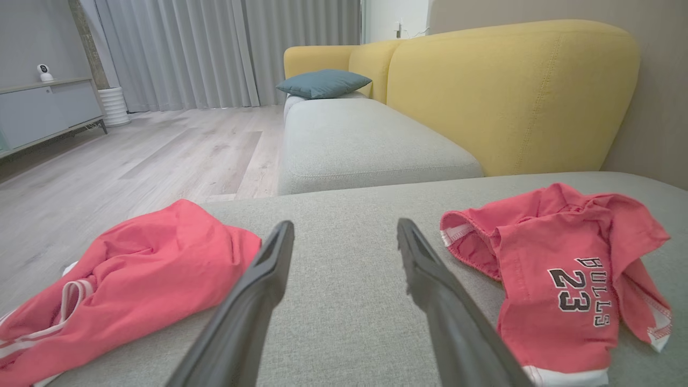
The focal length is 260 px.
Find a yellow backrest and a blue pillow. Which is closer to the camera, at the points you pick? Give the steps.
Yellow backrest: pixel (519, 87), depth: about 63.5 cm
Blue pillow: pixel (325, 84), depth: about 163.4 cm
Compare the depths: 63.5 < 163.4
Closer: yellow backrest
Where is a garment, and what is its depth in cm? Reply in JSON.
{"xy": [158, 269], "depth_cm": 23.7}
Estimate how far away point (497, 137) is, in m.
0.72
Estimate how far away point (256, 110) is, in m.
3.23
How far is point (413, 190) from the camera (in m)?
0.48
